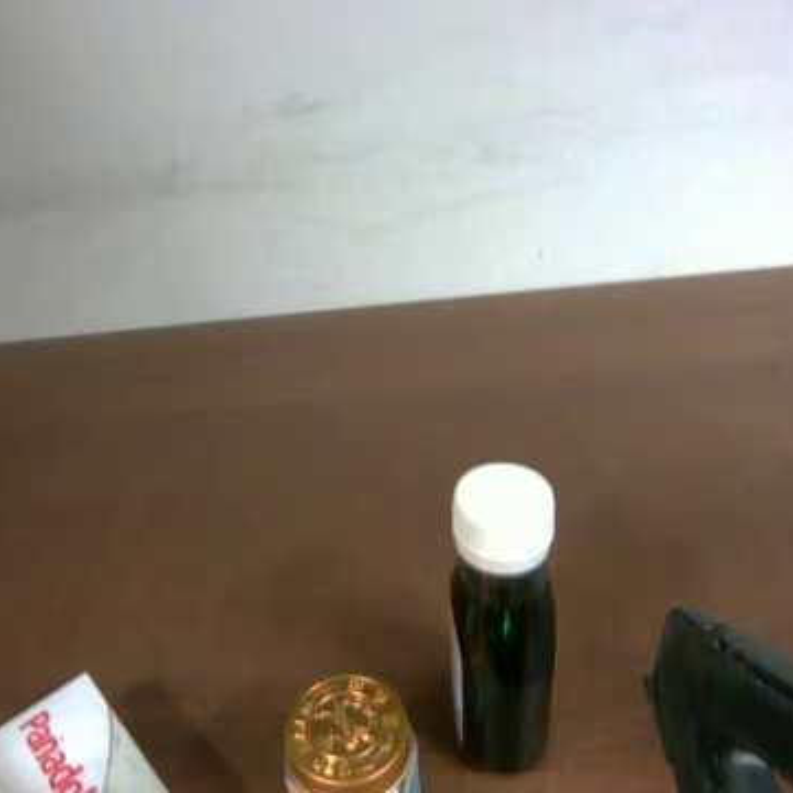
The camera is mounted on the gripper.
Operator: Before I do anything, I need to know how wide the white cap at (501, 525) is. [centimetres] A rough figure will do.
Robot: 3 centimetres
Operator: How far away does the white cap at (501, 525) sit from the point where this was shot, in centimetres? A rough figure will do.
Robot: 21 centimetres
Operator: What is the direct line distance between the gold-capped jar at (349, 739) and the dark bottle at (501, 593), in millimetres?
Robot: 64 millimetres
